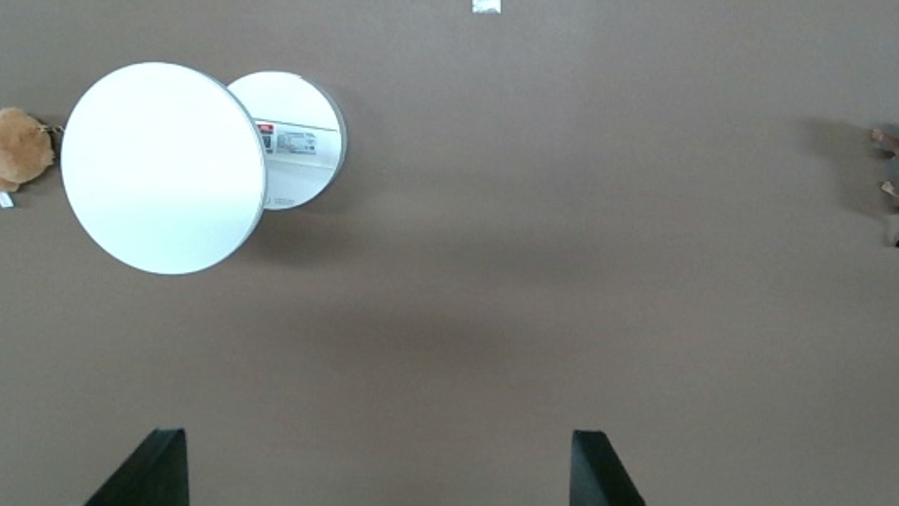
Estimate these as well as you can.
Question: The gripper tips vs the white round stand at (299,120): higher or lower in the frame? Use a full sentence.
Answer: The gripper tips are lower in the frame.

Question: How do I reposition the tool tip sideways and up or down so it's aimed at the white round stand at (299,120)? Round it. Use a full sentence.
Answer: Along its own axes, the gripper should go toward the white round stand at (299,120) by 4 inches to the left and 4 inches up.

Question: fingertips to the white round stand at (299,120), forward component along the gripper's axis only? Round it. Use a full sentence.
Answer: Moving straight along its axis, the tool tip reaches the level of the white round stand at (299,120) after 16 inches.

